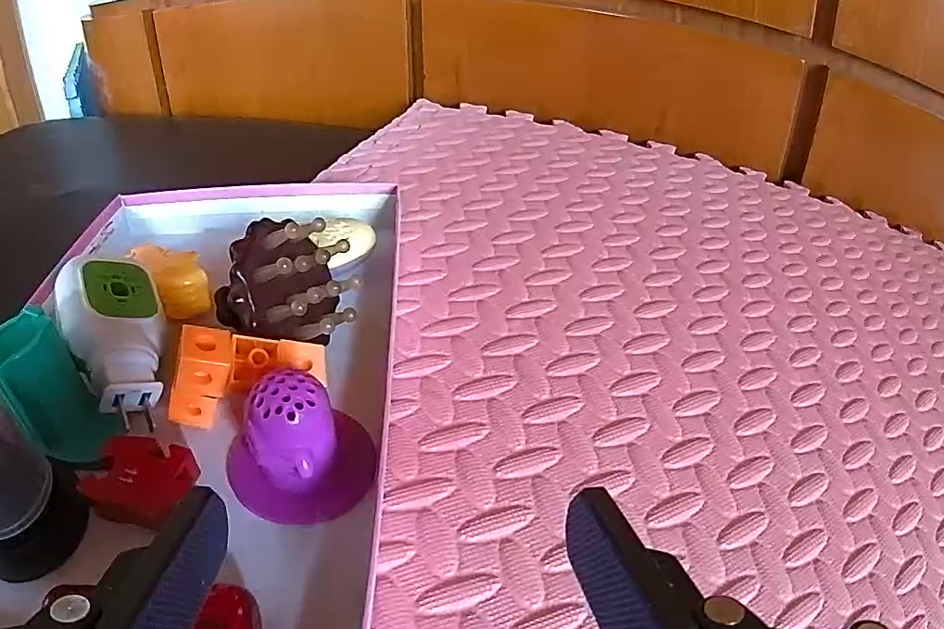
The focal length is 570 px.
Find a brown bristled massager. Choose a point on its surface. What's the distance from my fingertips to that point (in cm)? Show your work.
Where the fingertips would meet: pixel (400, 494), depth ≈ 12.9 cm
Brown bristled massager: pixel (287, 281), depth ≈ 23.3 cm
Ahead = object depth − fingertip depth = 23.3 − 12.9 = 10.4 cm
Right of the fingertips ≈ -4.6 cm
Down from the fingertips ≈ -6.0 cm
Distance = √(ahead² + right² + down²) = √(10.4² + (-4.6)² + (-6.0)²) = 12.9 cm
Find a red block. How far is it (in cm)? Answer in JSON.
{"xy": [139, 481], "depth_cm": 19.0}
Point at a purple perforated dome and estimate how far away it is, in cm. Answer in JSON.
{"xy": [300, 433], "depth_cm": 18.4}
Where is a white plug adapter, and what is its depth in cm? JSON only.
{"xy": [111, 322], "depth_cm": 22.0}
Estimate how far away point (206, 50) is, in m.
0.621
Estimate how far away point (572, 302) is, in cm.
29.5
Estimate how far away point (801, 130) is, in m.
0.391
